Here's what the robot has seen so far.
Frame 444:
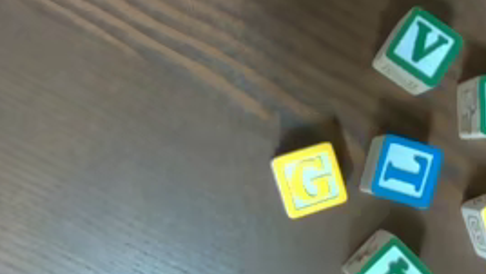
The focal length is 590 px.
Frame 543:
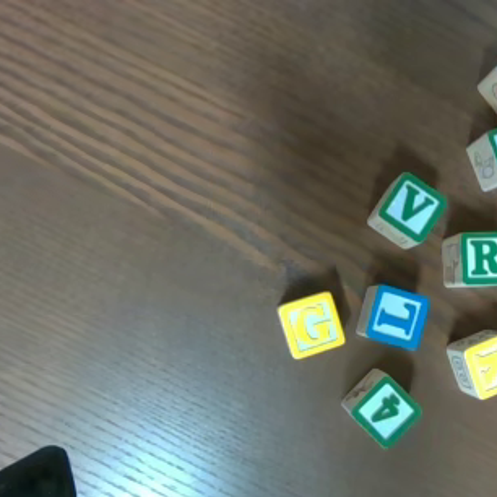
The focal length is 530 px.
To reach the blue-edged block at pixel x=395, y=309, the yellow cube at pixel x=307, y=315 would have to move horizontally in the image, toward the right.
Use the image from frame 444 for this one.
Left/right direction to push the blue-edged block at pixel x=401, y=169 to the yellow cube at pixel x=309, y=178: left.
